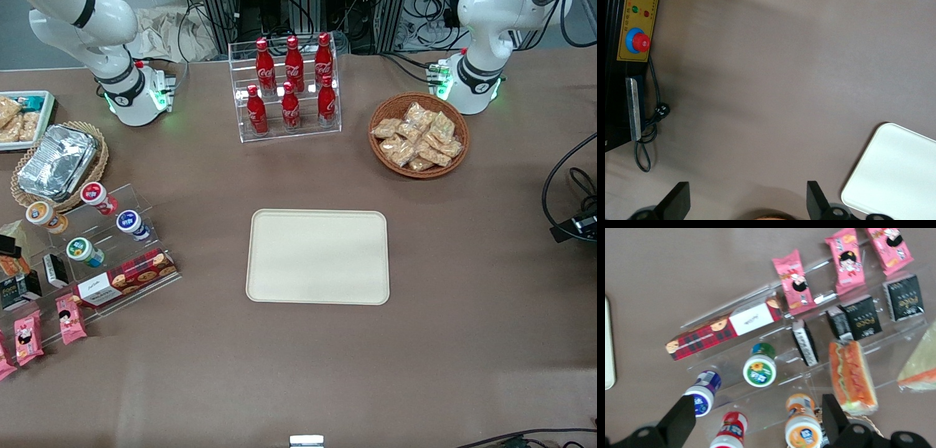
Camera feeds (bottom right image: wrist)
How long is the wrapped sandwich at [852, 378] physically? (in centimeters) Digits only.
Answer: 11.1
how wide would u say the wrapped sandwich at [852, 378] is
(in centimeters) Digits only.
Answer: 5.6
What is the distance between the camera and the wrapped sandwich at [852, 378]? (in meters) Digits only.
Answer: 0.311
